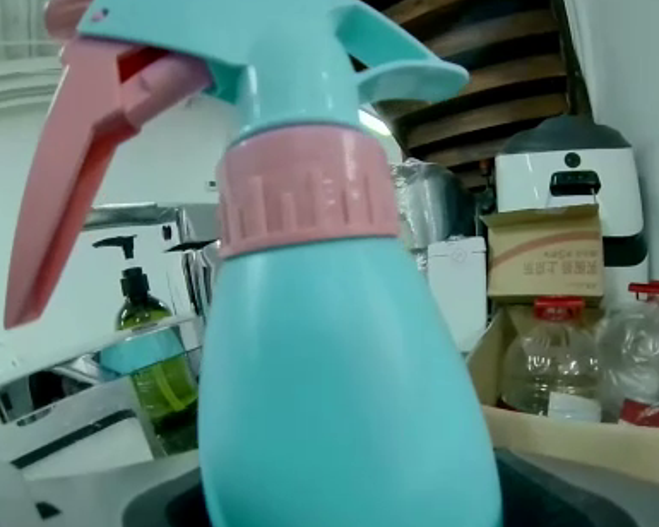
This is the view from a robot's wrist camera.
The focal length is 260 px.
Give me the range from the camera to the spot at pixel (594,411). Roughly is fine.
The camera's distance to the spot at pixel (594,411) comes out to 318mm.

Could you estimate how far the blue spray bottle at (343,408) is from the camera? Roughly is fine.
The blue spray bottle at (343,408) sits 40mm from the camera.

How far apart are the blue spray bottle at (343,408) and the spot at pixel (149,260) in real space, point to point? Roughly is fine.
The real-world distance between the blue spray bottle at (343,408) and the spot at pixel (149,260) is approximately 2307mm.

Please report the distance between the lens and the spot at pixel (377,124). Roughly is fine.
From the look of it, the spot at pixel (377,124) is 3078mm from the camera.

